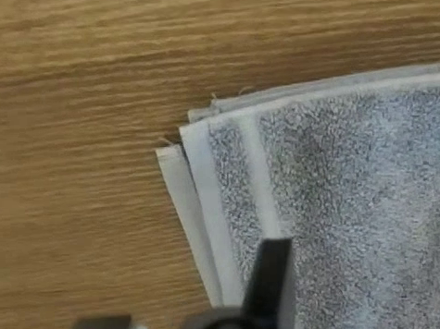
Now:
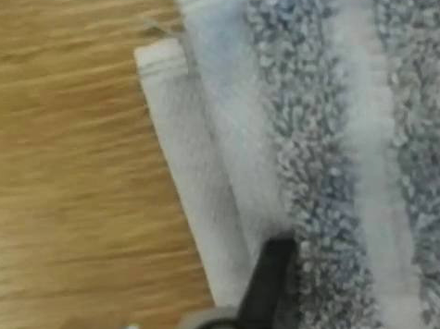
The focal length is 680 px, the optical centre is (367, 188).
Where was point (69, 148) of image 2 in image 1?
out of view
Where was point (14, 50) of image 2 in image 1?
out of view
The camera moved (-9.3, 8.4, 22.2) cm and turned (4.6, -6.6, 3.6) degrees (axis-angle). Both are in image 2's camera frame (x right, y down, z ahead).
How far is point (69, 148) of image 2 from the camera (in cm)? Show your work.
Match in image 1: out of view, so can't triangulate
Depth ≈ 16.0 cm
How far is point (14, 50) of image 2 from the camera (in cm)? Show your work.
Match in image 1: out of view, so can't triangulate
Depth ≈ 15.5 cm
